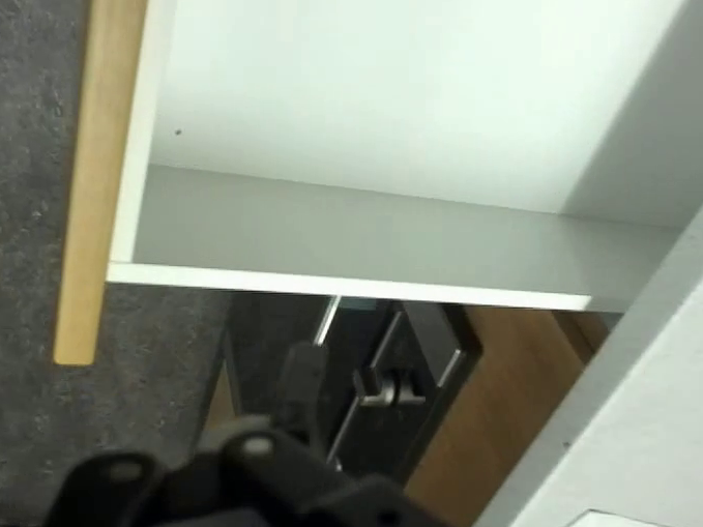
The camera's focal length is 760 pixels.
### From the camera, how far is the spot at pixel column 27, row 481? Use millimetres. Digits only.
1693

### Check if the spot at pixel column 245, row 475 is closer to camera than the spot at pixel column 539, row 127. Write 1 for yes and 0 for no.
1

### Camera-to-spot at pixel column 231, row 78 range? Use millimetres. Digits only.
436

